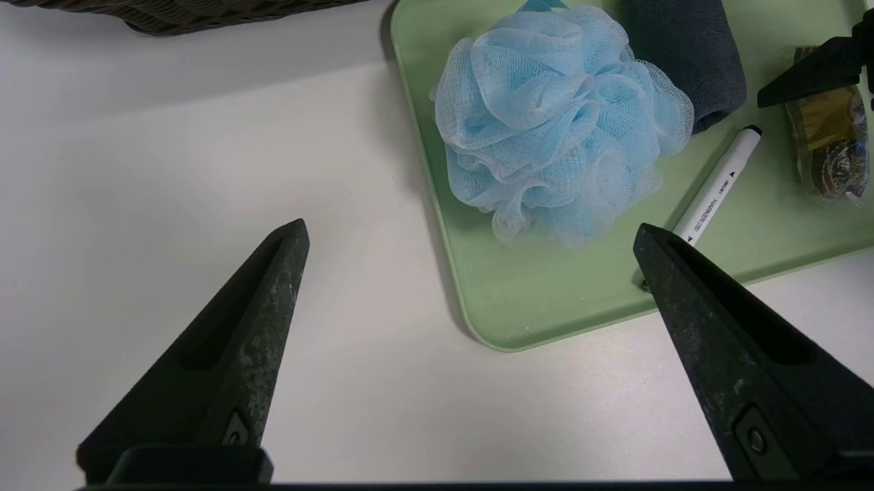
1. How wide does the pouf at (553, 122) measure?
Close to 13 cm.
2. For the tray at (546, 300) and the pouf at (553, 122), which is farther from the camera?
That's the tray.
